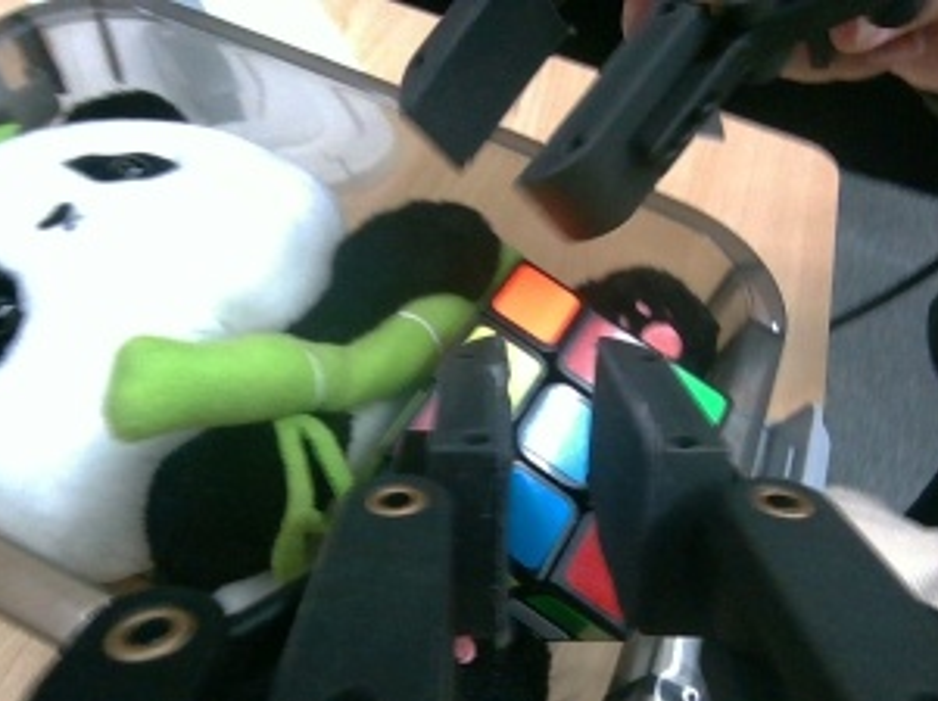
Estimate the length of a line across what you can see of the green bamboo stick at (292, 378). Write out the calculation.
True size ≈ 1.7 cm
Edge pixels: (286, 334), (298, 415)
Size in pixels = √((298 - 286)² + (415 - 334)²) = 82 px
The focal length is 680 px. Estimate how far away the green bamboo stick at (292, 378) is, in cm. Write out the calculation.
Depth = focal length × true size / size in pixels = 680 × 1.7 / 82 = 14.1 cm
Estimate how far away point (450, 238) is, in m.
0.190
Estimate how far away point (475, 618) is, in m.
0.083
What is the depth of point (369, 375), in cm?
16.1
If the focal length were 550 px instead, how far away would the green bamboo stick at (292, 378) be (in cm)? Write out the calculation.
Depth = focal length × true size / size in pixels = 550 × 1.7 / 82 = 11.4 cm
